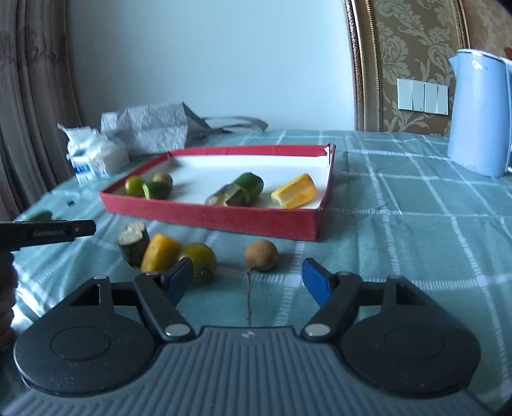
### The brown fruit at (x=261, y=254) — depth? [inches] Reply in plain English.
The estimated depth of the brown fruit at (x=261, y=254) from the camera is 7.4 in.

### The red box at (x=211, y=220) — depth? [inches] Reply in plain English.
The estimated depth of the red box at (x=211, y=220) from the camera is 9.6 in.

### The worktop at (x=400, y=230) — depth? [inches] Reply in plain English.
The estimated depth of the worktop at (x=400, y=230) from the camera is 8.1 in.

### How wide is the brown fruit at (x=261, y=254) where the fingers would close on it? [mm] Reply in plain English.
A grasp on the brown fruit at (x=261, y=254) requires a jaw opening of about 29 mm.

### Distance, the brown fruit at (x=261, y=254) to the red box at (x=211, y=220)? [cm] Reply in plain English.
A string stretched from the brown fruit at (x=261, y=254) to the red box at (x=211, y=220) would measure 7.8 cm.

